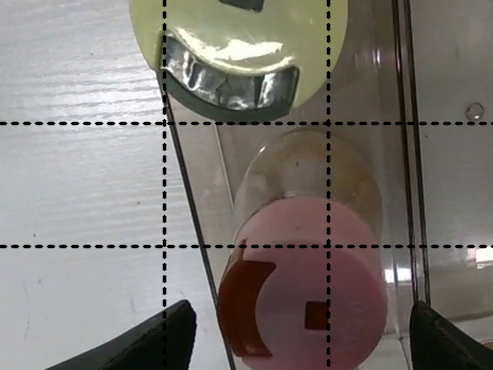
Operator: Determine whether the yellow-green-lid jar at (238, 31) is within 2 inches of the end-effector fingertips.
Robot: No
